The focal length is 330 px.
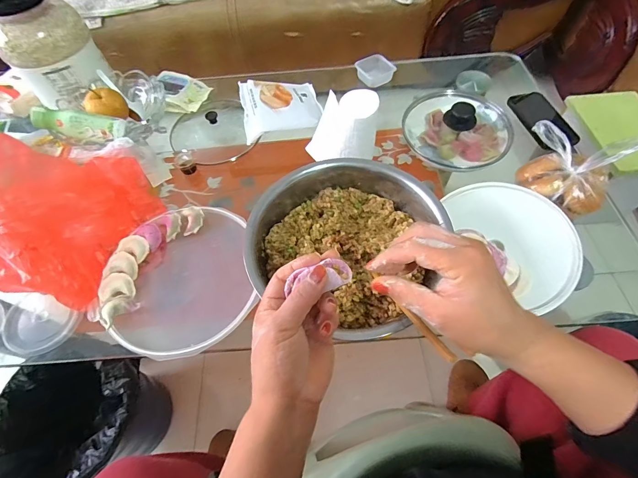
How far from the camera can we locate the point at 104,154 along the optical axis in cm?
60.0

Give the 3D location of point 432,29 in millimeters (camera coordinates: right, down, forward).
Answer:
(390, -724, 1134)

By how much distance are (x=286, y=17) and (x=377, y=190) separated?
2.905ft

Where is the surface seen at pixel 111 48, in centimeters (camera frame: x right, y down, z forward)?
(-71.1, -65.5, 112.9)

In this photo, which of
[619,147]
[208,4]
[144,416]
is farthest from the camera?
[208,4]

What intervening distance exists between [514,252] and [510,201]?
8.1 centimetres

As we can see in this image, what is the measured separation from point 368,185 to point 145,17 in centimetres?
105.6

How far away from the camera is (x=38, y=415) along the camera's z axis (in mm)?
652

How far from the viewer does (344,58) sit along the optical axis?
3.900 ft

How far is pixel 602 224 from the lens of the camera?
0.983 m

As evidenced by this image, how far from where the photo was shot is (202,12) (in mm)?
1082

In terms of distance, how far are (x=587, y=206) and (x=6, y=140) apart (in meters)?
0.952

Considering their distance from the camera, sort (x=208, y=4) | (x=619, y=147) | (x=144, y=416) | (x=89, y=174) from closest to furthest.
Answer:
1. (x=619, y=147)
2. (x=89, y=174)
3. (x=144, y=416)
4. (x=208, y=4)

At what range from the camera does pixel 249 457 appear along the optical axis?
0.789 ft

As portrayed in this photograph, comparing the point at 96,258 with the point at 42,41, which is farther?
the point at 42,41

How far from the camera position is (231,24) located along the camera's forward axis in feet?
3.602

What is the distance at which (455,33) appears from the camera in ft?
3.752

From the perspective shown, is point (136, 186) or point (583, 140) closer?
point (136, 186)

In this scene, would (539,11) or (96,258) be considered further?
(539,11)

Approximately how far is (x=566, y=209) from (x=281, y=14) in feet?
3.424

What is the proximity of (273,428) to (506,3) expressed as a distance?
4.792 feet

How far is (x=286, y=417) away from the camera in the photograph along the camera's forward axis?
0.824 feet

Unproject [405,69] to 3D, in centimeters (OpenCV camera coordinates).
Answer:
(30.6, -60.2, 117.0)
